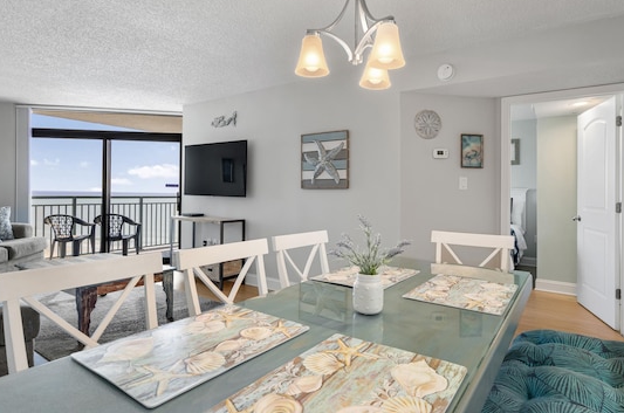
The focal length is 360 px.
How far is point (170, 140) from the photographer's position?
5.69m

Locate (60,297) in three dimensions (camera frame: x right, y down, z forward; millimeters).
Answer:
(-2622, 946, 3838)

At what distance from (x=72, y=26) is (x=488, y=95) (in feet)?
11.2

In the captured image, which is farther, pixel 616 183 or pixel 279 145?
pixel 279 145

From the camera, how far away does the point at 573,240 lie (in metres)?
3.80

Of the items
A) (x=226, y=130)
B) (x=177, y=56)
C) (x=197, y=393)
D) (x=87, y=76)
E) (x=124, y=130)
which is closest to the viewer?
(x=197, y=393)

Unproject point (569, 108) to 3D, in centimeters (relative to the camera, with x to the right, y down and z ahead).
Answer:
(258, -99, 345)

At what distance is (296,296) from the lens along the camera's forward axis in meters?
1.46

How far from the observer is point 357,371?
851 millimetres

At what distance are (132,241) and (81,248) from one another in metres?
0.75

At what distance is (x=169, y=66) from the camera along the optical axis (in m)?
3.41

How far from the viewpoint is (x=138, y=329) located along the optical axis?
300cm

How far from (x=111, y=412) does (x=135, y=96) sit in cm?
465

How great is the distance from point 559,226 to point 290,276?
304cm

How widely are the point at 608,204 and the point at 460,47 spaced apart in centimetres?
184

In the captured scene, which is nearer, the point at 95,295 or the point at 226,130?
the point at 95,295

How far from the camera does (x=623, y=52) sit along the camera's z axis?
2268 millimetres

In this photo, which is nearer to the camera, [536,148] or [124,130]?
[536,148]

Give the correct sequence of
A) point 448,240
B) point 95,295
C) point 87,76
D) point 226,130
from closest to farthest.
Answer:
1. point 448,240
2. point 95,295
3. point 87,76
4. point 226,130

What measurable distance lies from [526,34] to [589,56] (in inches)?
17.6

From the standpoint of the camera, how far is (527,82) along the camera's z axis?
2795 mm

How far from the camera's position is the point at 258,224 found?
431 cm

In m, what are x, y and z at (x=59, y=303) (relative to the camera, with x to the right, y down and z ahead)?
(-2.50, 0.96, 3.65)
